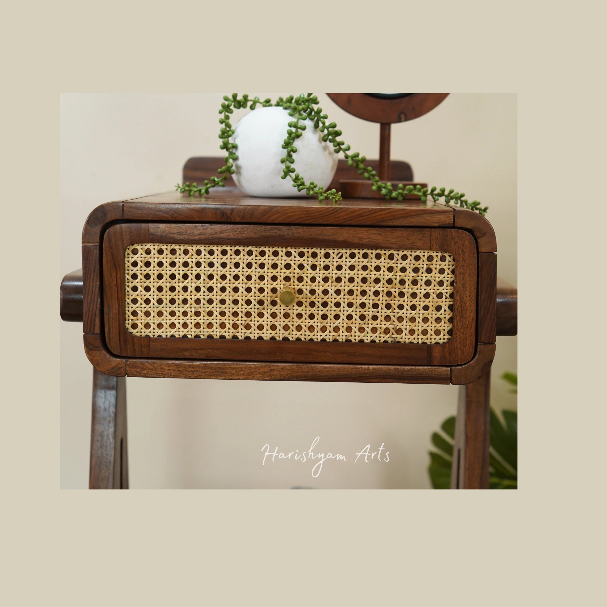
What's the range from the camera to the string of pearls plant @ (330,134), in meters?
Roughly 1.013 m from the viewpoint.
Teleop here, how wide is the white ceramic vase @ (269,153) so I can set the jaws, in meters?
Around 0.127 m across.
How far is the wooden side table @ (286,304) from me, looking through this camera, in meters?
It's 0.911 m away.
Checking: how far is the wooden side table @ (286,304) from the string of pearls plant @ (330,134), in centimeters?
I'd say 22.9 cm.
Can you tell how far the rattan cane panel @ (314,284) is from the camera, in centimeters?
Somewhere near 91.2 cm.
